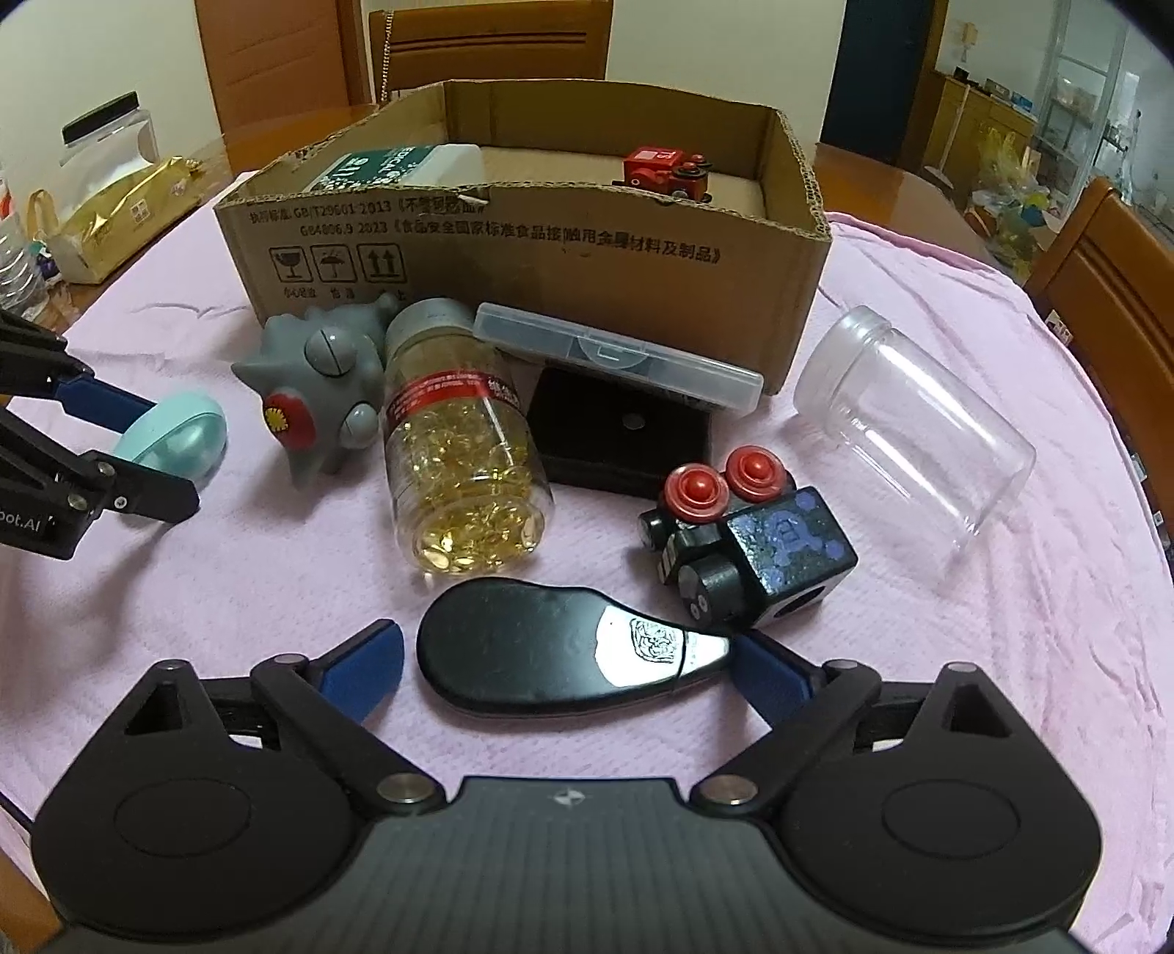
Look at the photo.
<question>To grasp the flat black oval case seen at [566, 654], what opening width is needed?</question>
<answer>3.4 centimeters</answer>
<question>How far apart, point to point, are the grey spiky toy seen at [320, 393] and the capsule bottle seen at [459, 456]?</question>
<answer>Just about 5.4 centimeters.</answer>
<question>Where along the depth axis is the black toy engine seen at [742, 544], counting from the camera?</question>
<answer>That's 14.3 centimeters.</answer>
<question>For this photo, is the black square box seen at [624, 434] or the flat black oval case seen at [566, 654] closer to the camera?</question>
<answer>The closer one is the flat black oval case.</answer>
